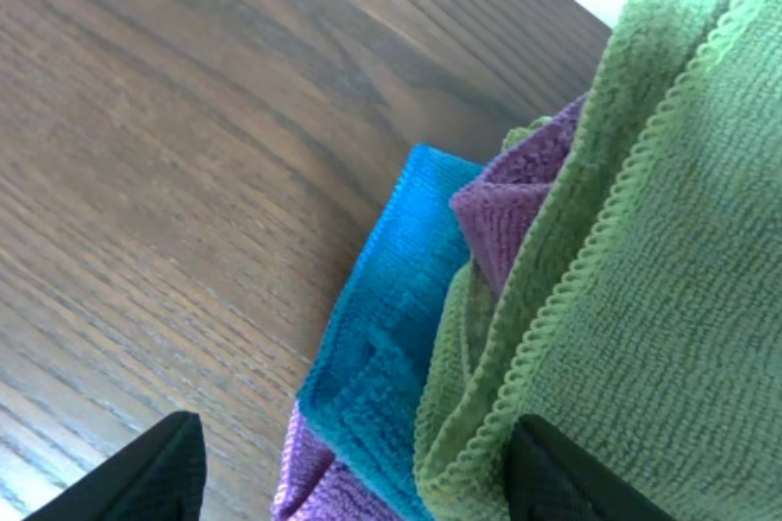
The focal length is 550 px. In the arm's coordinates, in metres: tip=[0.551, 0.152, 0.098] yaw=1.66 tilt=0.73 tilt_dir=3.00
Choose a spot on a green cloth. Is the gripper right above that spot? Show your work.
Green cloth: at (745, 289)
Spot straight below the gripper: (313, 425)
Gap right in the picture ≈ 0.074 m
Gap up in the picture ≈ 0.027 m
Picture right, in the arm's axes = (cos(yaw), sin(yaw)) = (cos(1.66), sin(1.66)) = (-0.089, 0.996)
Picture up, in the arm's axes = (-sin(yaw), cos(yaw)) = (-0.996, -0.089)
Move = gap right × picture right + gap up × picture up = 0.074 × (-0.089, 0.996) + 0.027 × (-0.996, -0.089) = (-0.033, 0.071) m
New position = tip + move = (0.551, 0.152) + (-0.033, 0.071) = (0.518, 0.223) m
Distance to move = √((-0.033)² + 0.071²) = 0.078 m
Lined up (within 0.02 m)? 0.078 ≥ 0.02, so no
